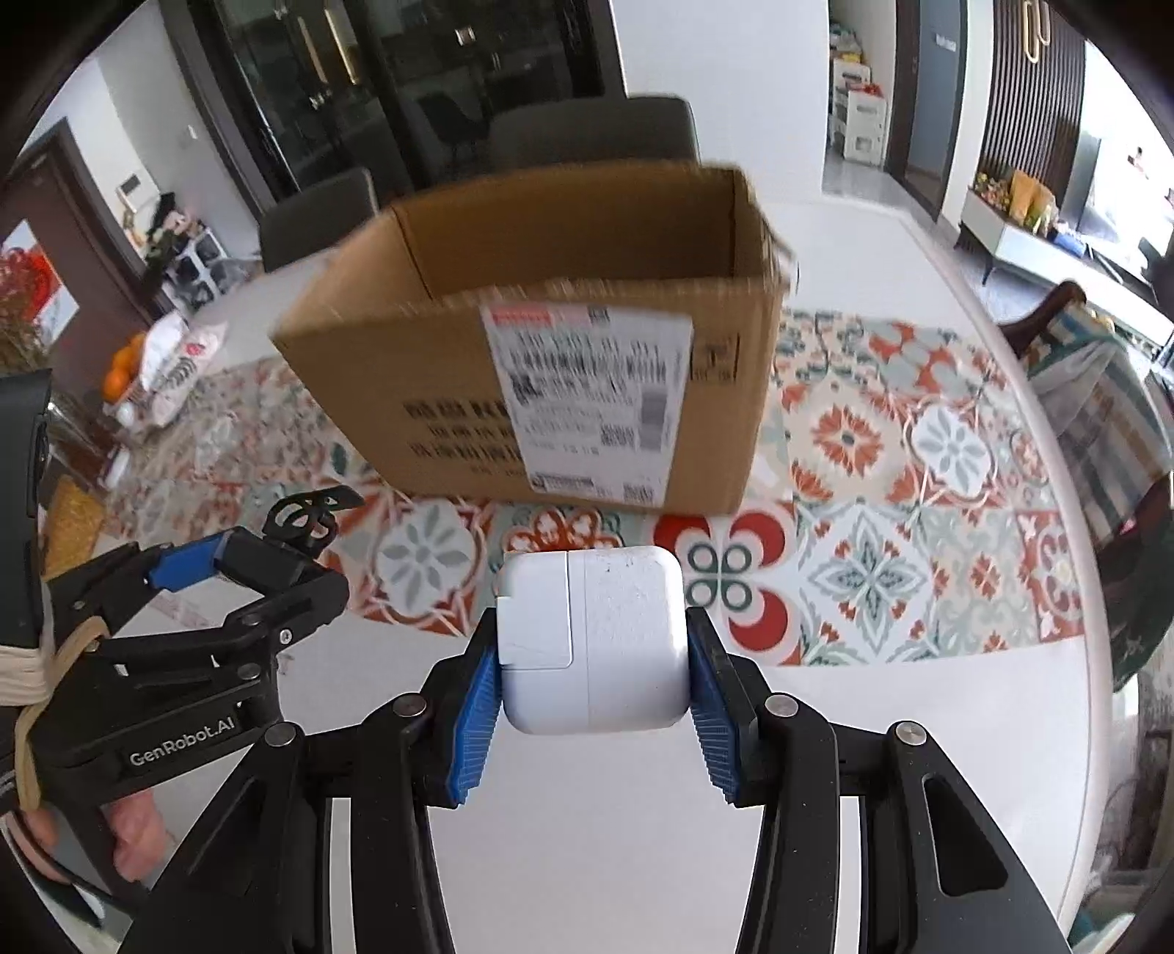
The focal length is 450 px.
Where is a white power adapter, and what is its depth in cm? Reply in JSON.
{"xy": [594, 638], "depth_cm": 9.8}
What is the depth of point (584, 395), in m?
0.182
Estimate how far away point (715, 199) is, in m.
0.214
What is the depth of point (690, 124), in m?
0.533
